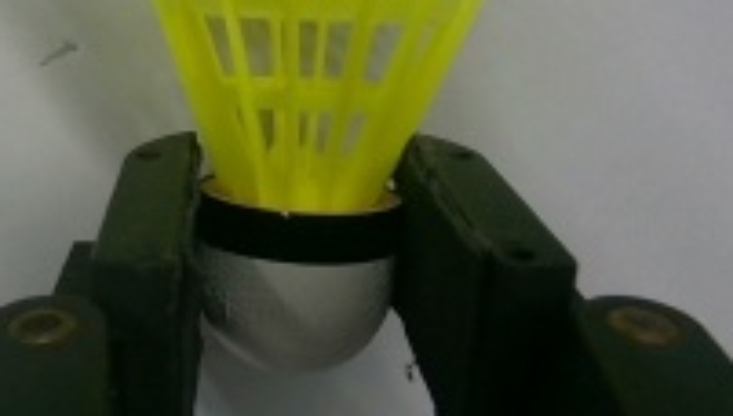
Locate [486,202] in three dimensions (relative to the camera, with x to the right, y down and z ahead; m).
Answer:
(0.012, -0.001, 0.082)

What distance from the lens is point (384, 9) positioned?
0.226ft

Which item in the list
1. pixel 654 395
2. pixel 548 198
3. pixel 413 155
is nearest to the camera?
pixel 654 395

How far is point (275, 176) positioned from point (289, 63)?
0.011 metres

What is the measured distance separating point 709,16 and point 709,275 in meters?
0.045

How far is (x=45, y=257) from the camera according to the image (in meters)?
0.107

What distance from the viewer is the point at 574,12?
0.138m

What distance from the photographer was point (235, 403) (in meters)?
0.115

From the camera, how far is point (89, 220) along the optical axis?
4.30 inches

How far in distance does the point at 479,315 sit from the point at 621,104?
7.9 centimetres

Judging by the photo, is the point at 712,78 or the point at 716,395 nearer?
the point at 716,395

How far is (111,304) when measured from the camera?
0.213 ft

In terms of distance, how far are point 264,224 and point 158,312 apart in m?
0.014

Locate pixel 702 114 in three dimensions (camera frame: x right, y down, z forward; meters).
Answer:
(0.056, -0.016, 0.146)

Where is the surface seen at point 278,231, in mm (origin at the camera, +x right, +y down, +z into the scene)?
(-8, 2, 75)

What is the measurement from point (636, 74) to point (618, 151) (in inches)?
0.54

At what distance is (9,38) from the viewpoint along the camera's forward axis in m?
0.106

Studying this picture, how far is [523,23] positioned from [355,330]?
0.072 m

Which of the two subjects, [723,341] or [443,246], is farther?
[723,341]

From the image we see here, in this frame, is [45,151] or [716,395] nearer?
[716,395]

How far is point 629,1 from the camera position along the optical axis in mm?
142

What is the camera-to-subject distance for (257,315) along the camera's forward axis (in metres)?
0.080

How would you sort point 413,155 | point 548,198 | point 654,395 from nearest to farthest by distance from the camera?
point 654,395
point 413,155
point 548,198
